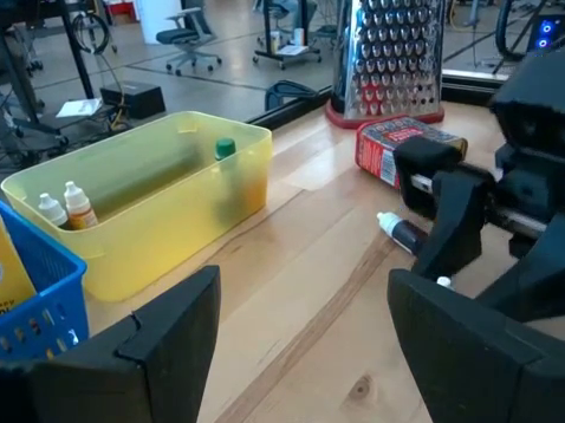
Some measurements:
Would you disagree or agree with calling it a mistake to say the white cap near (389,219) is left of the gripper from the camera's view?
Agree.

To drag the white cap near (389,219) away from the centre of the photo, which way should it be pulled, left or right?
Right.

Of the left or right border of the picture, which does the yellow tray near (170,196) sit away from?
Right.

